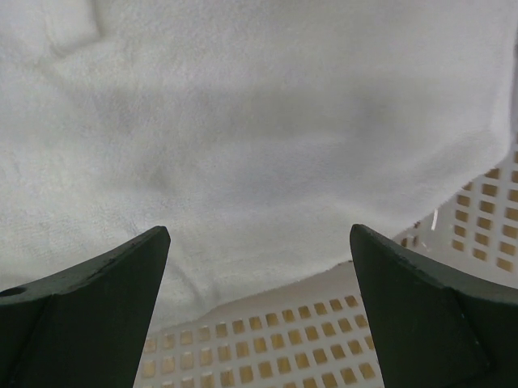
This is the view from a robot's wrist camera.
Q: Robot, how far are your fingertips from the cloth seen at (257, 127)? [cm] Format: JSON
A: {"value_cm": 4.9}
